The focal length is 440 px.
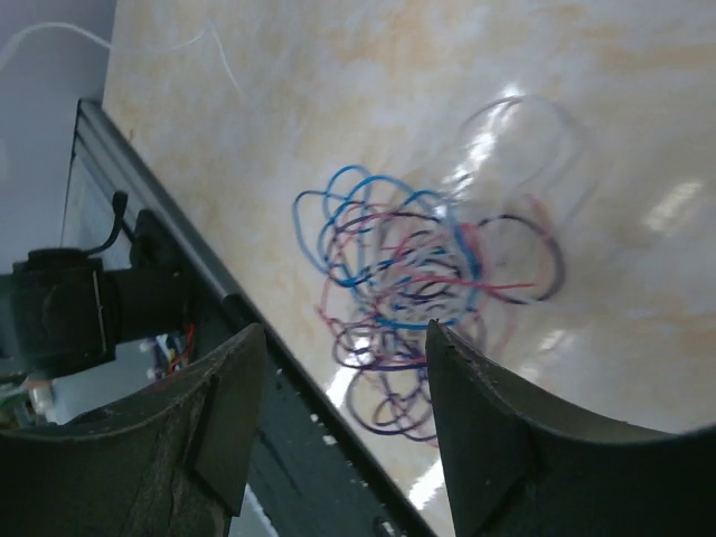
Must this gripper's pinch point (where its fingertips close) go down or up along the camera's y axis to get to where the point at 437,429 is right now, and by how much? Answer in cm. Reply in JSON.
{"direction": "down", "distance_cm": 2.5}

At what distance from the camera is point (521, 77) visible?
0.189 meters

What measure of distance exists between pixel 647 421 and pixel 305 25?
0.276 meters

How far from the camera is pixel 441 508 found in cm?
24.5

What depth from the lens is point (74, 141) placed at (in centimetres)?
55.0

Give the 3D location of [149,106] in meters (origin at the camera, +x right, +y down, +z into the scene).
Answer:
(-0.200, -0.158, 0.416)

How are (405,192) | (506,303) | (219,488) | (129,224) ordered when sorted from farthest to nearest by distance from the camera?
(129,224) > (405,192) > (506,303) > (219,488)

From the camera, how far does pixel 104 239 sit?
51.8cm

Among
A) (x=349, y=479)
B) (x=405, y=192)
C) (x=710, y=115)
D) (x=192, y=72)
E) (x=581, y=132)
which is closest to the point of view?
(x=710, y=115)

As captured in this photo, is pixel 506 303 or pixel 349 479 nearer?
pixel 506 303

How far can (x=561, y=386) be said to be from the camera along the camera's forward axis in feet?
0.636

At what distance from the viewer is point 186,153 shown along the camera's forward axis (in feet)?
1.252

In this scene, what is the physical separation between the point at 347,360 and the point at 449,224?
0.113 m

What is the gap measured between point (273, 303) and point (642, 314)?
0.233 m

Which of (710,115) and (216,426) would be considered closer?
(216,426)

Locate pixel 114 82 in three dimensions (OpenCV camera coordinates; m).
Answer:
(-0.259, -0.203, 0.462)

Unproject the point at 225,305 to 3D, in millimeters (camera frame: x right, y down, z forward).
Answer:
(-107, 27, 355)

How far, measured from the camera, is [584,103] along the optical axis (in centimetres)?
17.5

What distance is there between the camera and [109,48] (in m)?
0.503

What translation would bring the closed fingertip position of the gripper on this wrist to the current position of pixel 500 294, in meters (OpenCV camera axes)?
(0.071, -0.009, 0.059)

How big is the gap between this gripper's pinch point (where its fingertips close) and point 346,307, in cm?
12.6

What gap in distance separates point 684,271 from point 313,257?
0.199m

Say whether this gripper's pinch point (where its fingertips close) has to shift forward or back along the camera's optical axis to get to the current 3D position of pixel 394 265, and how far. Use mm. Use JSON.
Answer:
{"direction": "forward", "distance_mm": 98}

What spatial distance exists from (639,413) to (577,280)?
58 mm

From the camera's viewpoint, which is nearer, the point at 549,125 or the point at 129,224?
the point at 549,125

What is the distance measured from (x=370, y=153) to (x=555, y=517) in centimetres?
21.4

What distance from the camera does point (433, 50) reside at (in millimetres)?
215
